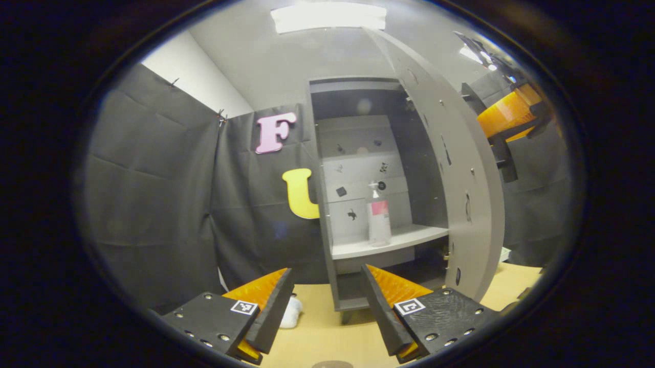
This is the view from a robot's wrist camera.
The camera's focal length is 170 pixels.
true distance the surface at (199, 162) to the surface at (449, 175)	1292 millimeters
farther item, the surface at (199, 162) vs the surface at (340, 302)	the surface at (199, 162)
the surface at (458, 183) z distance from camera	327 millimeters
distance from camera to the surface at (427, 238)	394 millimeters
depth reading for the surface at (241, 273)	806 millimeters
distance camera to the surface at (449, 175)	369 millimeters
depth at the surface at (396, 298)	79 millimeters
